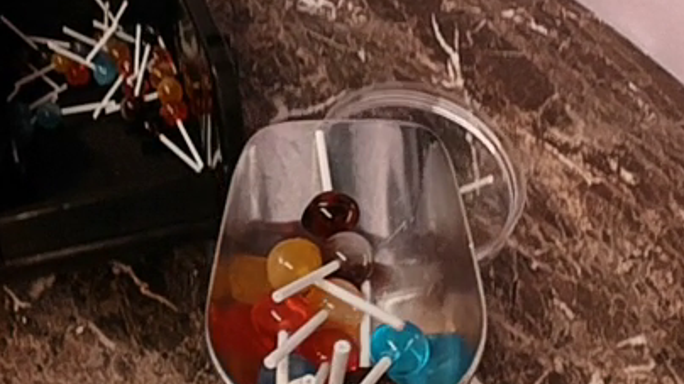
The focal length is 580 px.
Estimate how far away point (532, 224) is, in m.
0.335
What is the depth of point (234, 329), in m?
0.120
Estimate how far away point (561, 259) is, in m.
0.322
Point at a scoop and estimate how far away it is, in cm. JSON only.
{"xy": [386, 163], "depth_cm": 16.9}
